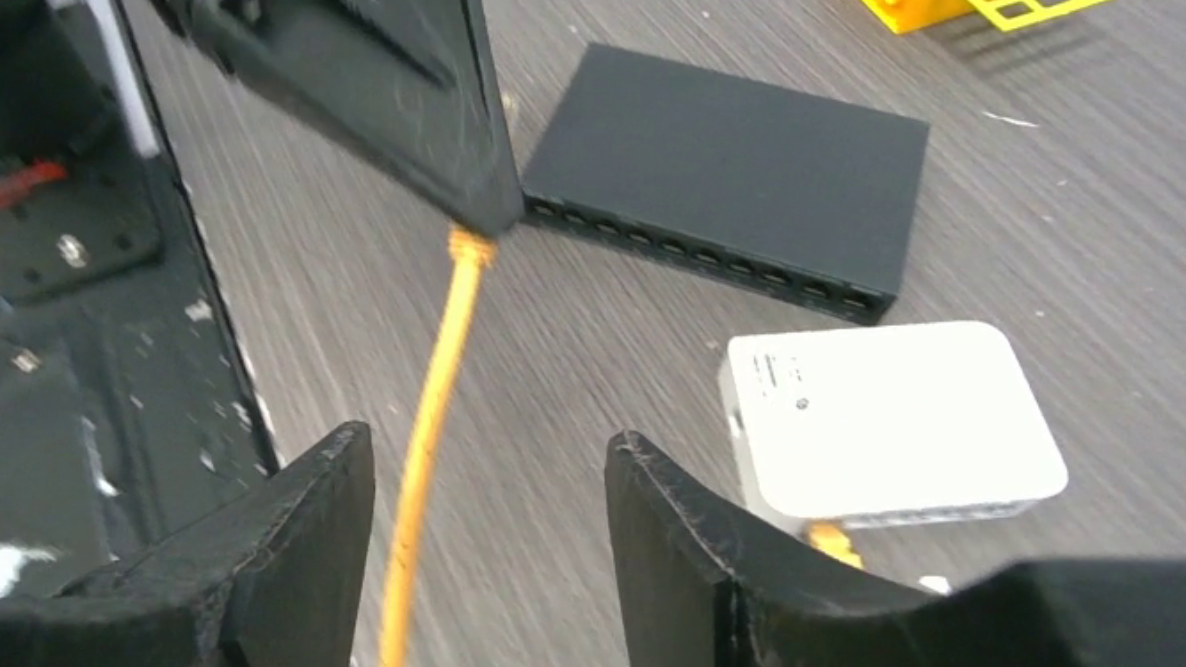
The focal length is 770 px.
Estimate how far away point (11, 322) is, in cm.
32.3
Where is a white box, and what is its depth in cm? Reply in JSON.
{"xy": [891, 433], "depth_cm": 26.3}
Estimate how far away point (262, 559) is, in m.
0.083
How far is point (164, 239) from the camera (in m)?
0.345
